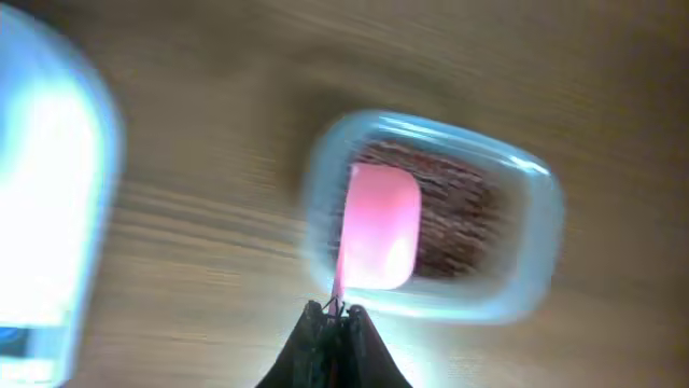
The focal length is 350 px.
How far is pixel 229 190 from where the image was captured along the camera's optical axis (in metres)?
0.254

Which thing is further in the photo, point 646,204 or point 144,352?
point 646,204

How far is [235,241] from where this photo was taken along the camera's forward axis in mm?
257

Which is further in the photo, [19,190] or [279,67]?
[279,67]

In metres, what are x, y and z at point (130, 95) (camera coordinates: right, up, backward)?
(-0.142, 0.066, -0.233)

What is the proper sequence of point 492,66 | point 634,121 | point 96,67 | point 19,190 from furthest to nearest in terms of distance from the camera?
point 634,121
point 492,66
point 96,67
point 19,190

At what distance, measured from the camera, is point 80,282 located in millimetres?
231

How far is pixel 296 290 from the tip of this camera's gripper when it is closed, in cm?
18.5

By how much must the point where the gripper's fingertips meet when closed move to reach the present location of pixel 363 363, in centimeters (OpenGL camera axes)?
(0.4, 0.5, 3.3)

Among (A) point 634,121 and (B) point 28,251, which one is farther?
(A) point 634,121

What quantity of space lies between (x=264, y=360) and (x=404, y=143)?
0.194 m

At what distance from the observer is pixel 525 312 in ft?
1.098

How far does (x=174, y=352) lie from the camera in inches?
9.83

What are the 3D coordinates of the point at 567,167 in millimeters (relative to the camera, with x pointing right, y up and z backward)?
(223, 26, -341)

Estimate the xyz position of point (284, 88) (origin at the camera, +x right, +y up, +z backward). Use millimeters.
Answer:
(-42, 78, -261)

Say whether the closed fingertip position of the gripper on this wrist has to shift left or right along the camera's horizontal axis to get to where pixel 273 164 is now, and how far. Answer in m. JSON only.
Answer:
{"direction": "left", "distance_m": 0.050}

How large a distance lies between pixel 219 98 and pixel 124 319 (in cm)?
16.7

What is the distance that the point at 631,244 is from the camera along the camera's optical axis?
370mm

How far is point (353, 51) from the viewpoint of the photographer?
0.274 metres

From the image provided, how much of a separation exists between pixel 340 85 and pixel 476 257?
16.9cm

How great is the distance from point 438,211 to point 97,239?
23.7 cm

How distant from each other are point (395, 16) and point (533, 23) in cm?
14.1

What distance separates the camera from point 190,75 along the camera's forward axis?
24.3 cm

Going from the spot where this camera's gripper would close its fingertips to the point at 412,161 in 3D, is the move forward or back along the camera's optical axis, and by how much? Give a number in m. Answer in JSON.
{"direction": "forward", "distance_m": 0.150}

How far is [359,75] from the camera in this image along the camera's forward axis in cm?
27.6

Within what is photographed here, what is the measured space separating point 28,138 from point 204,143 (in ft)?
0.308

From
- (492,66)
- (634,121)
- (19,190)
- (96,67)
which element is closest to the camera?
(19,190)
